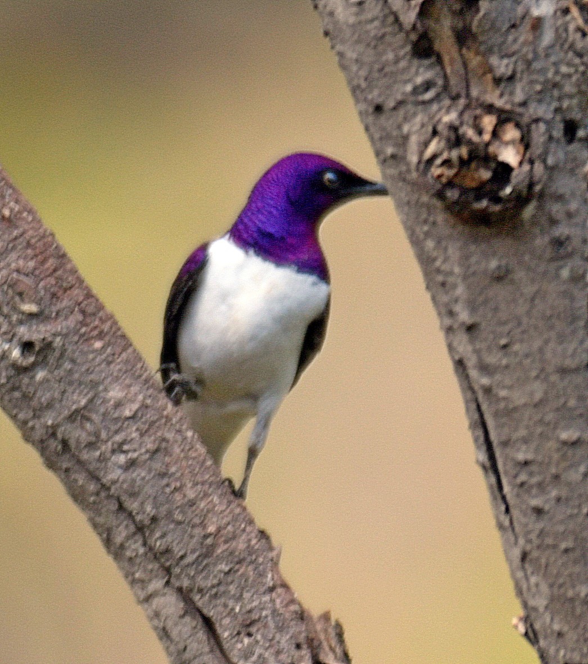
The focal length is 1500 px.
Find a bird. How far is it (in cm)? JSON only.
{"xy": [256, 304], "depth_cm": 56.9}
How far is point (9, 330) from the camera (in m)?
0.44
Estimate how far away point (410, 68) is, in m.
0.36
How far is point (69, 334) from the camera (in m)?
0.44
